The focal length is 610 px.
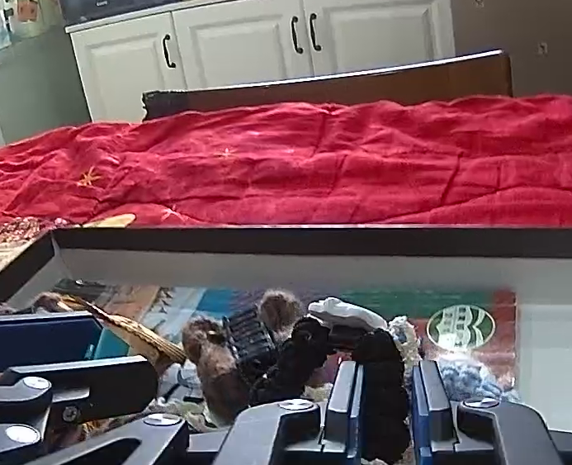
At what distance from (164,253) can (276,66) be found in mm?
1555

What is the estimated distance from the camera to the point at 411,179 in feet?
1.305

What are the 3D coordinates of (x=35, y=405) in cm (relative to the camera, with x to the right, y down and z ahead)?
(-6.6, 4.4, 14.6)

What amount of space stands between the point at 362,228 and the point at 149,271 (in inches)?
4.85

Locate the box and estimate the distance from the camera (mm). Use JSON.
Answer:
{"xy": [334, 238], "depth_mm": 290}

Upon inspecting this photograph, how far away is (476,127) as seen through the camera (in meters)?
0.453

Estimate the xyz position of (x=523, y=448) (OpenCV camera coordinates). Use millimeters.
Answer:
(32, 30, 77)

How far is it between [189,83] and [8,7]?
73.9 centimetres

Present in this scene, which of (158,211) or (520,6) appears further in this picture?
(520,6)

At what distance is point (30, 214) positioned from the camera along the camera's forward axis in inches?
19.32

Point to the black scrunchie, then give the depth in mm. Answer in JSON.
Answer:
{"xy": [381, 396], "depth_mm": 133}

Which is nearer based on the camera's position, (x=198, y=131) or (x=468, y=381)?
(x=468, y=381)

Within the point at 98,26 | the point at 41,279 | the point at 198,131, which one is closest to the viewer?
the point at 41,279

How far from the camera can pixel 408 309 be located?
0.881ft

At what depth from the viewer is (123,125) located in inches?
25.40

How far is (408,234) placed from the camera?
0.275 metres

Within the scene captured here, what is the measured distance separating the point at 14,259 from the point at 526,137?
1.172ft

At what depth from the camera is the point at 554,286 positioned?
25.1 cm

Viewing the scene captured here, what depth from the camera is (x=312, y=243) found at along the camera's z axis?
11.60 inches
